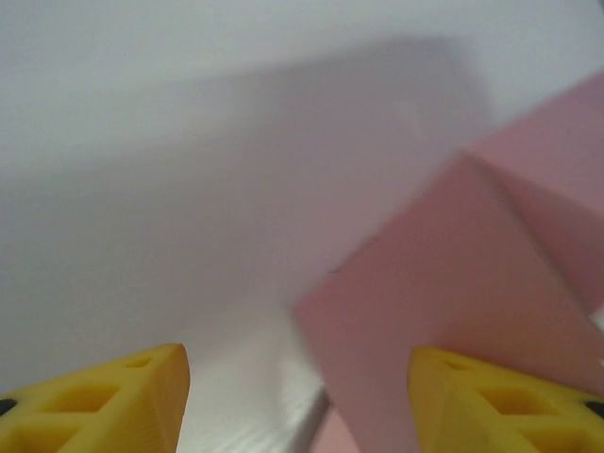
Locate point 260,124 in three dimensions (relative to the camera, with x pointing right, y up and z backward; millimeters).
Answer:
(-19, 49, -178)

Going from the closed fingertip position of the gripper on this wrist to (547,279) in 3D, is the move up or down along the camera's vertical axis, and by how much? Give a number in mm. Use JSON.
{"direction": "up", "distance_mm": 24}

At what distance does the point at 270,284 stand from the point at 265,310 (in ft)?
0.037

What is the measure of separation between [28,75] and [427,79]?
0.239 meters

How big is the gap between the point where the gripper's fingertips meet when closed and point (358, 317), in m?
0.033

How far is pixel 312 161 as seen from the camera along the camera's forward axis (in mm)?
191

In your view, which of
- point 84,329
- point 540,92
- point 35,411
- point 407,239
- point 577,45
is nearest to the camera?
point 35,411

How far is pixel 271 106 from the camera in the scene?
0.605 ft

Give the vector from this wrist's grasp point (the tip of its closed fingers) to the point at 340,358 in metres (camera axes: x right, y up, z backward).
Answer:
(0.013, -0.014, -0.043)

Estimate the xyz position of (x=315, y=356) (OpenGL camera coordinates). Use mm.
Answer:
(7, -53, -152)

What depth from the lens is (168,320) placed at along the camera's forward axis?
137 millimetres

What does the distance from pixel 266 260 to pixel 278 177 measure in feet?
0.133

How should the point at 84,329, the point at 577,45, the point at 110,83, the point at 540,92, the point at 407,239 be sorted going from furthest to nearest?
the point at 577,45 → the point at 540,92 → the point at 110,83 → the point at 84,329 → the point at 407,239

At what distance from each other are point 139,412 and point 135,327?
7.1 centimetres

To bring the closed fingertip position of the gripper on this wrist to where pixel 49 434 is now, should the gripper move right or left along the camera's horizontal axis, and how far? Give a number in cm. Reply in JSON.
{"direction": "left", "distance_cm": 4.2}

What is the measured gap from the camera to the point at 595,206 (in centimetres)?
6.5

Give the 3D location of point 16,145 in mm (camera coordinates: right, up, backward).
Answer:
(-95, 27, -123)

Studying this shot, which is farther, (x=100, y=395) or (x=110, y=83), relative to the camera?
(x=110, y=83)

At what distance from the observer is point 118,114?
143 mm

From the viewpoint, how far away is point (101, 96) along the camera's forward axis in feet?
0.463

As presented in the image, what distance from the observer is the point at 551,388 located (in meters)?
0.069

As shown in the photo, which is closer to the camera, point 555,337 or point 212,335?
point 555,337

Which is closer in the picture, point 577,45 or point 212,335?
point 212,335

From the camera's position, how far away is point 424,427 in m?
0.084

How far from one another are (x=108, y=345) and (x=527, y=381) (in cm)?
12.2

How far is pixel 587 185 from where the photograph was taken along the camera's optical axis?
7.0 centimetres

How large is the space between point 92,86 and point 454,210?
0.449 feet
